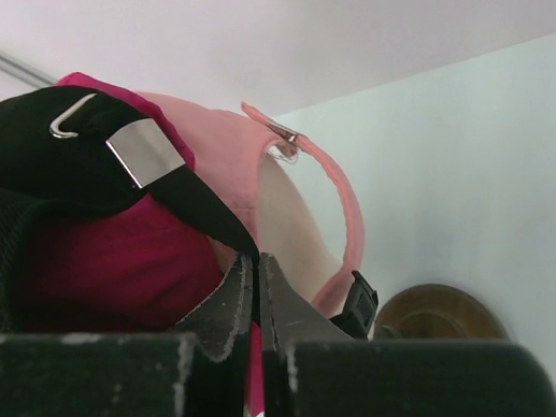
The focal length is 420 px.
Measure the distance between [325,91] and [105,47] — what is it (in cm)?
39.7

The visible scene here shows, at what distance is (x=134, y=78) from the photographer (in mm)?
821

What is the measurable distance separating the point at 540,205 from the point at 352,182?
0.827 ft

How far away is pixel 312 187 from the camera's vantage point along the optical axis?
690 mm

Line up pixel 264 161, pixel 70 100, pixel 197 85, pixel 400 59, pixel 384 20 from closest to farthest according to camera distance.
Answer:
1. pixel 70 100
2. pixel 264 161
3. pixel 384 20
4. pixel 400 59
5. pixel 197 85

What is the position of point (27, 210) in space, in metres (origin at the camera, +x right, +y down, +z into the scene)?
(-0.073, 0.000, 0.119)

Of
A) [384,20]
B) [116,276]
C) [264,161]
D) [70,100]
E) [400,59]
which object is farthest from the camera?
[400,59]

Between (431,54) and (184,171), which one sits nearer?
(184,171)

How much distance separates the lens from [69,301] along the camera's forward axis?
0.132 metres

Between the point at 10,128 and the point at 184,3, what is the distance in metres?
0.512

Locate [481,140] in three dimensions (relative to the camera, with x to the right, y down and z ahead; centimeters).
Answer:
(24.5, -8.2, 51.4)

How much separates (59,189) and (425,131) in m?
0.524

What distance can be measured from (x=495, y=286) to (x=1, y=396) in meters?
0.485

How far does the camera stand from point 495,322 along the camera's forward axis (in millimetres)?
421

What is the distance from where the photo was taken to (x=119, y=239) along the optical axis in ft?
0.458

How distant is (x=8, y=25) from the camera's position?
731 millimetres

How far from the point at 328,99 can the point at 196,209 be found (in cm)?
63.6

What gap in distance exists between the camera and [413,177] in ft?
1.842

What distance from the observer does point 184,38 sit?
2.177 feet

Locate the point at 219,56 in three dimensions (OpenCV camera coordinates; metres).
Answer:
(-0.096, -0.251, 0.692)

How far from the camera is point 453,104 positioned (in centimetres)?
56.2

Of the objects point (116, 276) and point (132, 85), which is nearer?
point (116, 276)

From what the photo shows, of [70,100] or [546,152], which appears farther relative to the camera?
[546,152]
